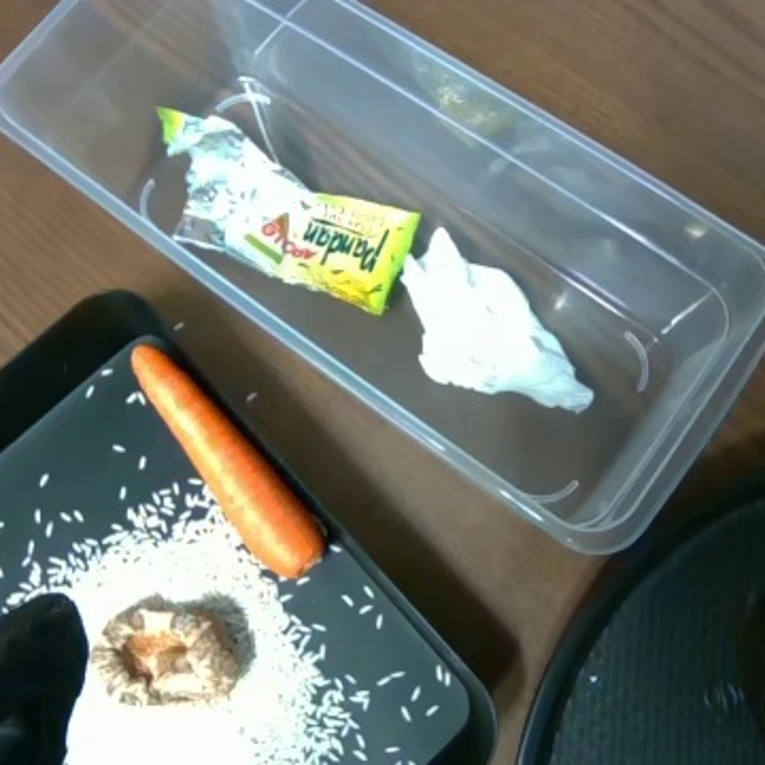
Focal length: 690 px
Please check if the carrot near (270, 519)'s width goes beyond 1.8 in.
No
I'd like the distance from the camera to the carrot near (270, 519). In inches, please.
12.3 in
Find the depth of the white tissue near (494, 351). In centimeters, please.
31.8 cm
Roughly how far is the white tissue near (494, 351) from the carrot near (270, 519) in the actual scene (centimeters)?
12.7 cm
